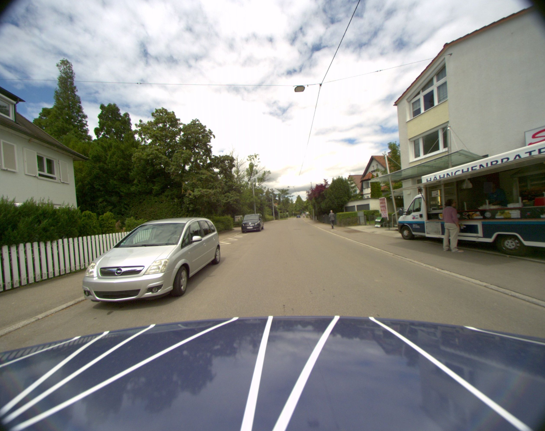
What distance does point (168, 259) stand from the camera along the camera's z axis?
3.79 meters

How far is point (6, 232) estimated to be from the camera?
452 centimetres

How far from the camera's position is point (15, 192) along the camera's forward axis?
32.5 feet

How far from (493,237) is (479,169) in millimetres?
1972

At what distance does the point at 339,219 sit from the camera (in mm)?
20384

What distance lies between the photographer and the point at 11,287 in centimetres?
449

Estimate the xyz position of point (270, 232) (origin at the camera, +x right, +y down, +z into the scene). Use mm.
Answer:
(-210, 1635, 18920)

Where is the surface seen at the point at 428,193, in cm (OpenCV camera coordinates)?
(611, -87, 779)

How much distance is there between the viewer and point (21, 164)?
33.8ft

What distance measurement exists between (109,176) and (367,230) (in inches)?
844

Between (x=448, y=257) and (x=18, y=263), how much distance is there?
11.9 m

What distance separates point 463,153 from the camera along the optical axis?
406 inches

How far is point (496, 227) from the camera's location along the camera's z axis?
17.8ft

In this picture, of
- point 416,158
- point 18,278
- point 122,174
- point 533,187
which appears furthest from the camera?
point 122,174

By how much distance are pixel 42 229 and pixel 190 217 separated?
12.0 meters

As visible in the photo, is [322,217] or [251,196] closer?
[322,217]

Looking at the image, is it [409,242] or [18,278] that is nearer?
[18,278]

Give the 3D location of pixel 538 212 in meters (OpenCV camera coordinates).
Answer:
(6.32, -0.06, 4.73)

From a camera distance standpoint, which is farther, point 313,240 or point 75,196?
point 75,196

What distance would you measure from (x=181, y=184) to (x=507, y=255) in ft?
65.4

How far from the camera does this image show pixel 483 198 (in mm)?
7552

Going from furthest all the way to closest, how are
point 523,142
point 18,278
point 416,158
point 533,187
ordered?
point 416,158, point 523,142, point 533,187, point 18,278

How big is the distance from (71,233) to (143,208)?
38.7 feet
